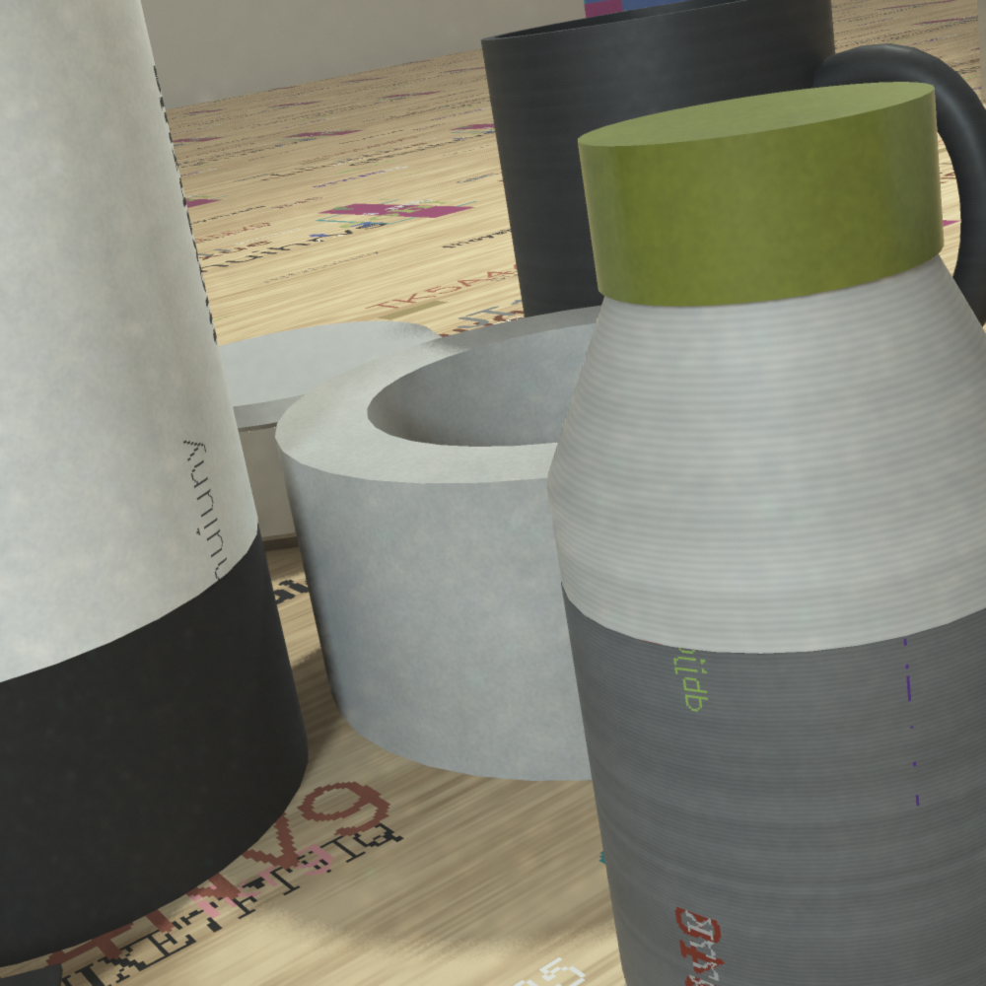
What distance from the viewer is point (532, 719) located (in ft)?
0.713

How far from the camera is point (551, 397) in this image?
29.3 cm

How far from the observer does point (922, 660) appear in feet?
0.387

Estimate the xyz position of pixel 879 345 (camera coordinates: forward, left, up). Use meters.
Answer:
(0.116, -0.031, 0.012)

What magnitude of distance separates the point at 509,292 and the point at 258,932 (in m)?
0.411

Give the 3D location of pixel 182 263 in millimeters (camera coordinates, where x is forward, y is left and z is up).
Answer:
(206, 44, 32)

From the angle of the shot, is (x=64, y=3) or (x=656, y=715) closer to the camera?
(x=656, y=715)

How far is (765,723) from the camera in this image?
12.0cm

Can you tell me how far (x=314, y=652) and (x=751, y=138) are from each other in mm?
186

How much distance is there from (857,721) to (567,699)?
0.322ft

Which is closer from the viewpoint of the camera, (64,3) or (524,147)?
(64,3)

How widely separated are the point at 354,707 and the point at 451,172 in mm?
819

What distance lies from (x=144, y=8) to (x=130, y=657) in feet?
9.303

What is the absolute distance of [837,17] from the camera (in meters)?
2.102

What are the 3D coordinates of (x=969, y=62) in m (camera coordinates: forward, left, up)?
(1.160, -0.377, 0.341)

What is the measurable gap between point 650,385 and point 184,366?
0.327ft

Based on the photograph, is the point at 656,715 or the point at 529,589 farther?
the point at 529,589

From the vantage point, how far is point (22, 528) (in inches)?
7.23

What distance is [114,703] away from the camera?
195 mm

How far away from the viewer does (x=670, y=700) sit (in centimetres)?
12.4

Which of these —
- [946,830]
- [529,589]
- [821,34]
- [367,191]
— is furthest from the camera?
[367,191]

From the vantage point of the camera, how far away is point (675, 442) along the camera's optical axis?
0.119 metres

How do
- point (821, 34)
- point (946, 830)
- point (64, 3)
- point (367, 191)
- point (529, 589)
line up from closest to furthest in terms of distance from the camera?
point (946, 830) → point (64, 3) → point (529, 589) → point (821, 34) → point (367, 191)
